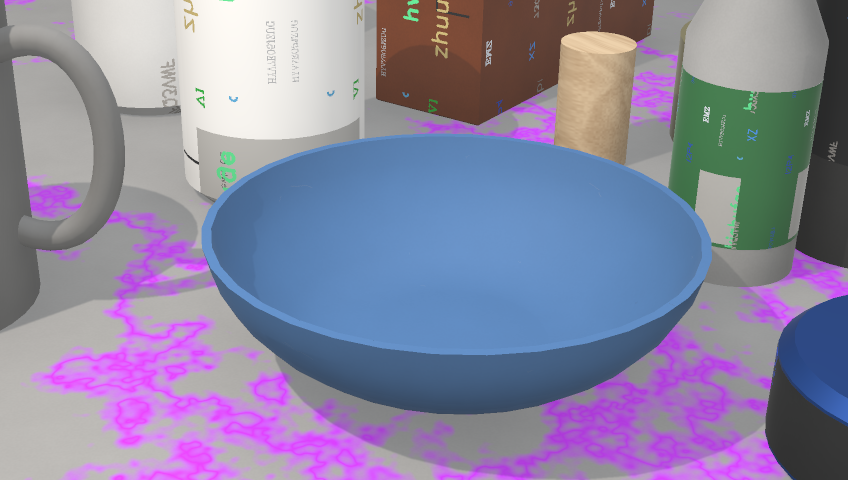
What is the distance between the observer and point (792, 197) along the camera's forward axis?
1.471 feet

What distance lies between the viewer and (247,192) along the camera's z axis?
1.391 feet

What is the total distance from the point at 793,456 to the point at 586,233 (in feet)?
0.41

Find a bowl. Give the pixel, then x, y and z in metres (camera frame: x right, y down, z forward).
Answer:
(455, 268), at (0.011, 0.010, 0.454)

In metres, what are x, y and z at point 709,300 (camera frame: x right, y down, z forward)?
(0.102, 0.022, 0.449)

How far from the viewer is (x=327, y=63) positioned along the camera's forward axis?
1.584 ft

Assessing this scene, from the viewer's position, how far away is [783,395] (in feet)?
1.15

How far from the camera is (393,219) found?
46.1 centimetres

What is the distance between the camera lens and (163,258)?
469mm

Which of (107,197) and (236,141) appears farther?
(236,141)

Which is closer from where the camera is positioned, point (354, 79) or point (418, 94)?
point (354, 79)

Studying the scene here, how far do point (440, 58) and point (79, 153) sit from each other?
172mm

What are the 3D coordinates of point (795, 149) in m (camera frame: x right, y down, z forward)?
(0.129, -0.031, 0.439)

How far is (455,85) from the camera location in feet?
1.97

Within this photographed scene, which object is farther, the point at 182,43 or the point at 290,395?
the point at 182,43

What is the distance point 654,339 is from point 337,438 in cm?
9.6

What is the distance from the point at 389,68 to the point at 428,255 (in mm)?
186

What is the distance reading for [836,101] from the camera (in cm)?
45.4
